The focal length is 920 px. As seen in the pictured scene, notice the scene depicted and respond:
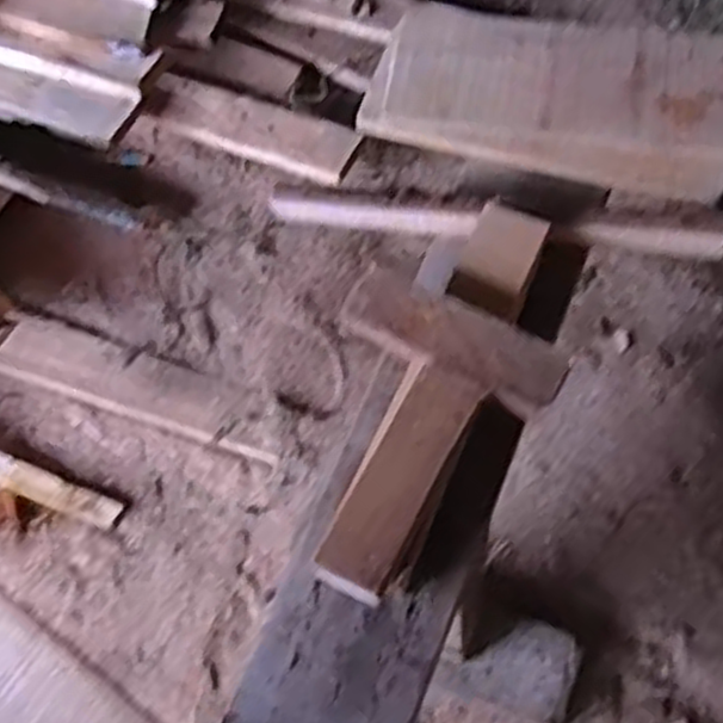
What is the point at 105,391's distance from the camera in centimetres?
145.2

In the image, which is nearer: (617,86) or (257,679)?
(257,679)

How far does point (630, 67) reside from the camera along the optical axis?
669mm

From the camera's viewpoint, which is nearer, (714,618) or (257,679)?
(257,679)

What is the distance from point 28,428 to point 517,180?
1020 mm

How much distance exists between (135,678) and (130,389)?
1.407 feet

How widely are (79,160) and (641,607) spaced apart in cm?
116.7

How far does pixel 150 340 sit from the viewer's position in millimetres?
1470

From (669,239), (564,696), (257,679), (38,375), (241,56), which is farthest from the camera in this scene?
(241,56)

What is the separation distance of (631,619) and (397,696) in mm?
789

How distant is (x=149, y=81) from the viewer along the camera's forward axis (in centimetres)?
148.8

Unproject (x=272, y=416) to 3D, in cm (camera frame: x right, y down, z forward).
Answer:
(-13.3, 8.3, 139.4)

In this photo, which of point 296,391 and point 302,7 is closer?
point 296,391

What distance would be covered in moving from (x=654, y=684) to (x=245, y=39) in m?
1.24

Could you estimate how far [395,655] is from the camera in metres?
0.55

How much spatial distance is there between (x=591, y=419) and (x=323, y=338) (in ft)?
1.40

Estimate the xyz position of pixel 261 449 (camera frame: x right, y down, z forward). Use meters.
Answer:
(-0.148, 0.130, 1.378)

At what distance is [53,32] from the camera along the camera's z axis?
149.7 cm

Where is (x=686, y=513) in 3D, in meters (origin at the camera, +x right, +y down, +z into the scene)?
(0.454, 0.213, 1.273)

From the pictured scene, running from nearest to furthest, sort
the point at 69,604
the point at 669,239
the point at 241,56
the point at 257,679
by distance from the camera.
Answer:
the point at 257,679, the point at 669,239, the point at 69,604, the point at 241,56

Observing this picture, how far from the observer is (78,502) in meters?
1.37

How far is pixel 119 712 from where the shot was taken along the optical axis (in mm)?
553

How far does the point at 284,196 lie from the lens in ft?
2.19
